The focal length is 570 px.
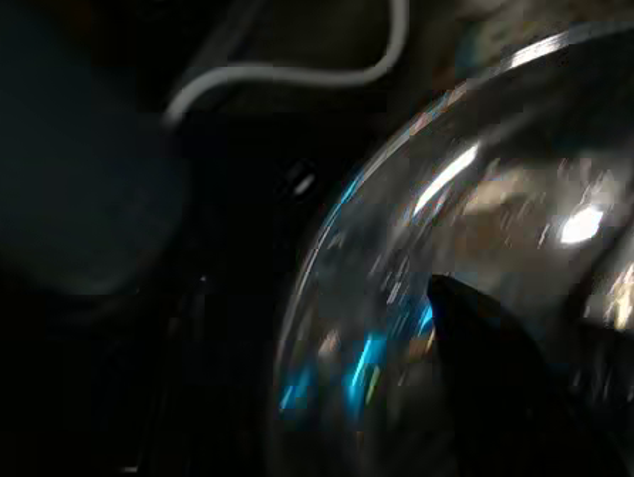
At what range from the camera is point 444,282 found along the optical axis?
109mm

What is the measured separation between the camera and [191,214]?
0.32 metres

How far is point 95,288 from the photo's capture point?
1.001 ft

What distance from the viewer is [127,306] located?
30.0 centimetres

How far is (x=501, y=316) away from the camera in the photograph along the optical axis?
0.306ft

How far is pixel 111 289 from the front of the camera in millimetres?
307

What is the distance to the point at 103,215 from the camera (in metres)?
0.28
